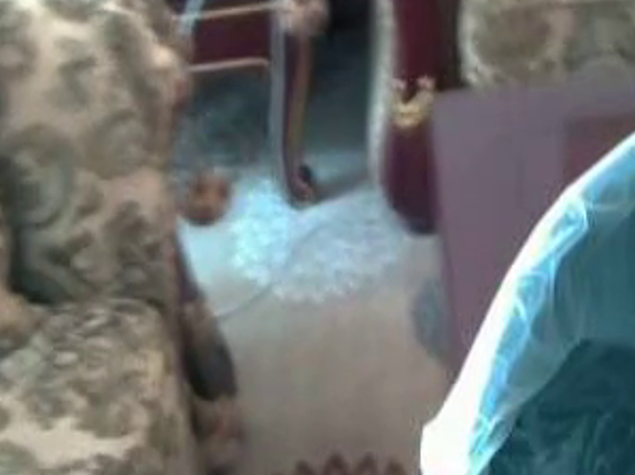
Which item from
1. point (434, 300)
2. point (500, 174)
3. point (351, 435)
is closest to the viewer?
point (500, 174)

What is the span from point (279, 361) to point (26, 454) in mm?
668

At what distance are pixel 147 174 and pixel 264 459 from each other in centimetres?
51.2

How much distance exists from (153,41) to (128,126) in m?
0.10

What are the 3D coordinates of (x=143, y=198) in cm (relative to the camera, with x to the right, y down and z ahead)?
(-21.6, -3.6, 91.7)

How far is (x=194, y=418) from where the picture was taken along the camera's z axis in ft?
3.50

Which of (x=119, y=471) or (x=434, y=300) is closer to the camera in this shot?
(x=119, y=471)

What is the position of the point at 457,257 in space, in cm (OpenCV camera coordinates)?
(15.8, 1.7, 75.5)

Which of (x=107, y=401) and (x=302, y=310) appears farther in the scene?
(x=302, y=310)

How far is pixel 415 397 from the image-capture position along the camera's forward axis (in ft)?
4.18

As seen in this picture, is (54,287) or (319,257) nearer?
(54,287)

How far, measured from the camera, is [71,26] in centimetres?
92.1

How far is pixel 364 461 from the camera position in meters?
1.22

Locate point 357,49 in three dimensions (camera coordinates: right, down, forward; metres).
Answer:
(0.092, -0.293, 1.467)

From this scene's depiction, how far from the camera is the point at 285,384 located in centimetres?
135.4

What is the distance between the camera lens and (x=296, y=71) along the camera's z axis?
142.9cm

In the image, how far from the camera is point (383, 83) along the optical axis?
1417mm

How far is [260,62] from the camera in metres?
1.48

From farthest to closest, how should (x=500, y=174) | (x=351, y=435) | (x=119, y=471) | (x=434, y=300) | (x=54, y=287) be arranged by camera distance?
1. (x=434, y=300)
2. (x=351, y=435)
3. (x=54, y=287)
4. (x=500, y=174)
5. (x=119, y=471)

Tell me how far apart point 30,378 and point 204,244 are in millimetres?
786

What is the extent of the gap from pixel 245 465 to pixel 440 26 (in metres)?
0.72

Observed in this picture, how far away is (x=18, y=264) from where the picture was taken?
935 millimetres

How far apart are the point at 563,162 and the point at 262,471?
2.277 feet
